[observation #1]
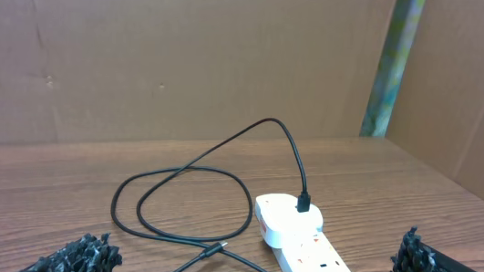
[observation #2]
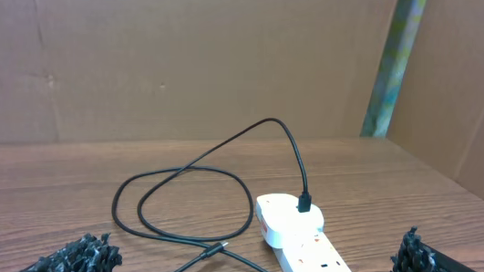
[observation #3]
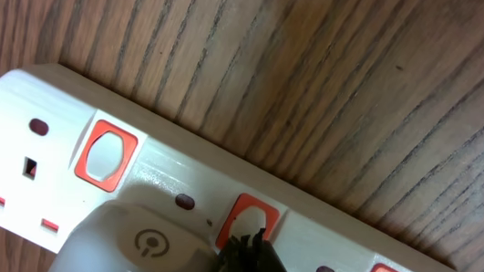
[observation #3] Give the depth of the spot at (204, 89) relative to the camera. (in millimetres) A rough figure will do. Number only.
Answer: 110
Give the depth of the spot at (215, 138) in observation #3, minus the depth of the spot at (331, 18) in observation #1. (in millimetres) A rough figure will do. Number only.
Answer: -475
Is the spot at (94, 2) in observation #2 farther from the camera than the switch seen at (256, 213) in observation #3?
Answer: yep
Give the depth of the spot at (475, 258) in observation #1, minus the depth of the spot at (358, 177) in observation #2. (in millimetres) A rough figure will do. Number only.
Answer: -170
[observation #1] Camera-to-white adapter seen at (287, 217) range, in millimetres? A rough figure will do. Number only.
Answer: 320
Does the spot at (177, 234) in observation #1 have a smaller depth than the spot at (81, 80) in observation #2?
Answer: yep
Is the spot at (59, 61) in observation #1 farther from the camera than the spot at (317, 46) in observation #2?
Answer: nope
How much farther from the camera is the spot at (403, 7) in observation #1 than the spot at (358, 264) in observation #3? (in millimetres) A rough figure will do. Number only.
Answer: 511
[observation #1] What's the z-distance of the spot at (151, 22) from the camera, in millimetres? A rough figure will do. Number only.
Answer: 531
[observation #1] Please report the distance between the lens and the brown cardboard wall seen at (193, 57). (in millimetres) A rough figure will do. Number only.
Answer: 567
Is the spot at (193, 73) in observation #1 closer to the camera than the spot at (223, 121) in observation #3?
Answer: nope
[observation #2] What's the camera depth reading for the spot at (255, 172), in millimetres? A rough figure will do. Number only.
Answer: 518
